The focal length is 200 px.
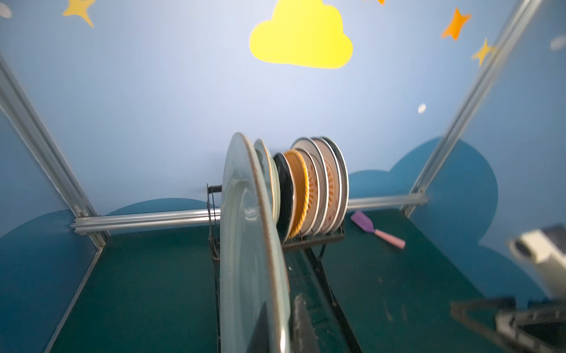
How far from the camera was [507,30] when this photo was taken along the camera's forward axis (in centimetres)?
56.1

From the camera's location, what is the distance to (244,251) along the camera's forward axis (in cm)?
16.9

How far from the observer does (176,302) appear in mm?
502

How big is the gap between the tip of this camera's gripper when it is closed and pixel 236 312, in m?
0.106

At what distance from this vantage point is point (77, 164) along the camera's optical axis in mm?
499

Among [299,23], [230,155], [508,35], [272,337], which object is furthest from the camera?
[508,35]

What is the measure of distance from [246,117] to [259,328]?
1.731ft

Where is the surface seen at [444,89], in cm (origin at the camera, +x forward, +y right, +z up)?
(63.8, 53.2, 32.1)

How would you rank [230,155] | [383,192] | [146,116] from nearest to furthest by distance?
[230,155], [146,116], [383,192]

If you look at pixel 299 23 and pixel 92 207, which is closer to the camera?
pixel 299 23

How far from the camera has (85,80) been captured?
0.409m

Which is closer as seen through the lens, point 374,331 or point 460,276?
point 374,331

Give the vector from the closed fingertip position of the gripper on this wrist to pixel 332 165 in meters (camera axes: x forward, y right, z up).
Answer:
(0.264, 0.098, 0.101)

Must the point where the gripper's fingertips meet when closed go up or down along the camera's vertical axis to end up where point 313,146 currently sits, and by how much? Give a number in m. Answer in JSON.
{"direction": "up", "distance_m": 0.139}

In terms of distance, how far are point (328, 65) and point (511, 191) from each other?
64.0 centimetres

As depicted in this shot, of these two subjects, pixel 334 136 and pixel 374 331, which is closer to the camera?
pixel 374 331

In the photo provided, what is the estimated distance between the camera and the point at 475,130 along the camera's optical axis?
66.3 centimetres

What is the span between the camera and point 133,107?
1.498 ft

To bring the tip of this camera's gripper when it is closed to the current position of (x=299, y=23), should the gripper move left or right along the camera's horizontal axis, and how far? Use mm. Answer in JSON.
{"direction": "right", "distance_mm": 46}

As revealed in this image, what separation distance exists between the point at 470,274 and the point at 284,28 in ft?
3.019

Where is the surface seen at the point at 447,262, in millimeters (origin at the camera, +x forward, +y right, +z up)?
(694, 591, -217)

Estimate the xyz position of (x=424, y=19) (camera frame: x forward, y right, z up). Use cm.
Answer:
(50.3, 36.7, 41.7)

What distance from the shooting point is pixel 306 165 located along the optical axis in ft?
1.234

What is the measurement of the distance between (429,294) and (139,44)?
0.944 meters

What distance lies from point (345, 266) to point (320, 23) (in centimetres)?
61.5

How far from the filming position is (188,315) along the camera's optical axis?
1.589 ft

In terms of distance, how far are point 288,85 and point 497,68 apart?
64.3 cm
